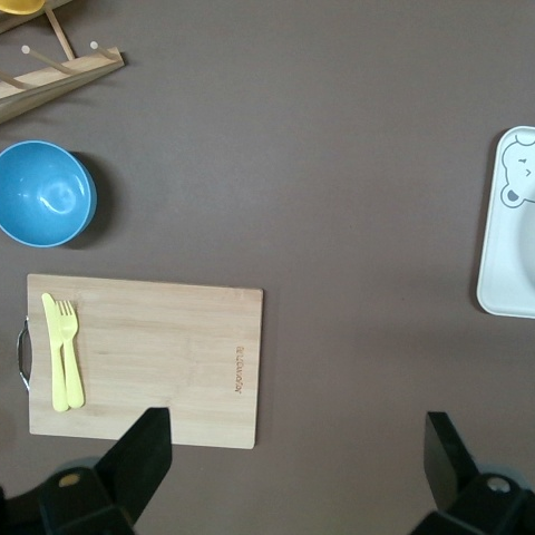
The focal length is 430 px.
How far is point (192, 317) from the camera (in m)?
0.612
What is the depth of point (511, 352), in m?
0.639
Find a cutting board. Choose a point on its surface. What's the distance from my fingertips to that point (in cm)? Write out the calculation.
Where the fingertips would meet: pixel (298, 435), depth ≈ 16.4 cm
Cutting board: pixel (157, 344), depth ≈ 61.6 cm
Forward = object depth − fingertip depth = 61.6 − 16.4 = 45.2 cm
Right of the fingertips ≈ -23.0 cm
Down from the fingertips ≈ 4.2 cm
Straight-line distance = √(forward² + right² + down²) = √(45.2² + (-23.0)² + 4.2²) = 50.9 cm
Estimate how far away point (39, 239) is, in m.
0.571
